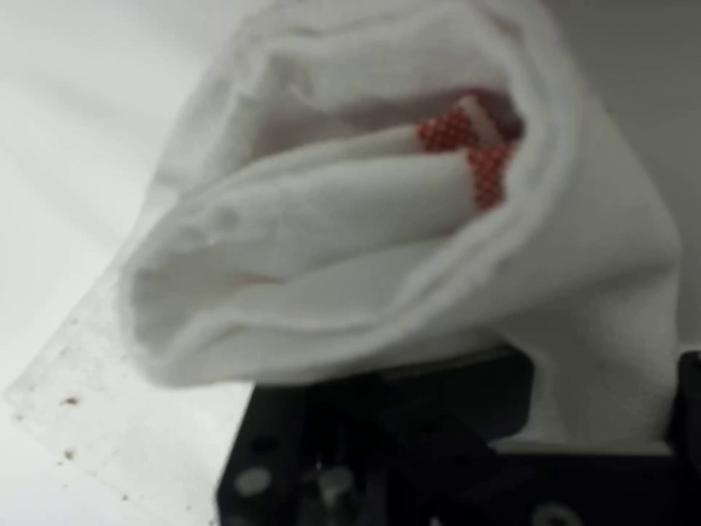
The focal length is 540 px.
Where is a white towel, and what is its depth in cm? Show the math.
Location: (370, 243)
Opposite edges: (160, 163), (678, 241)
Apparent span = √((678 - 160)² + (241 - 163)²) = 524 px
Real span ≈ 13.4 cm
Distance from the camera = focal length · real span / apparent span = 540 · 13.4 / 524 = 13.8 cm
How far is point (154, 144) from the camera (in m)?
0.146
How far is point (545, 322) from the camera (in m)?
0.130
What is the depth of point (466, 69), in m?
0.123
